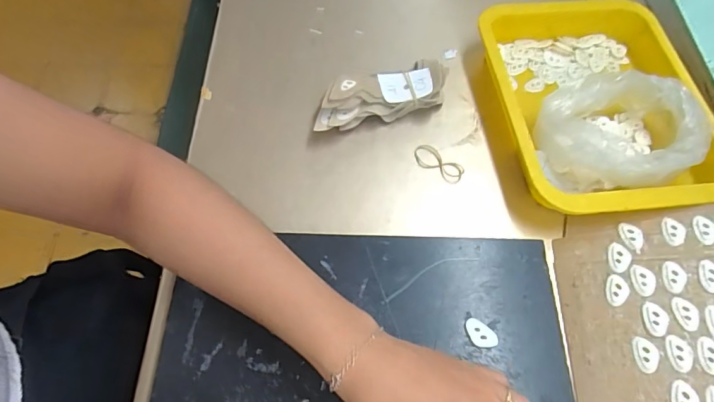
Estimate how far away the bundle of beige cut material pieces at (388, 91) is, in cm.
45.6
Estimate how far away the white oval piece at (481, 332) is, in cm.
34.3
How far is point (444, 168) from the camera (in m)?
0.437
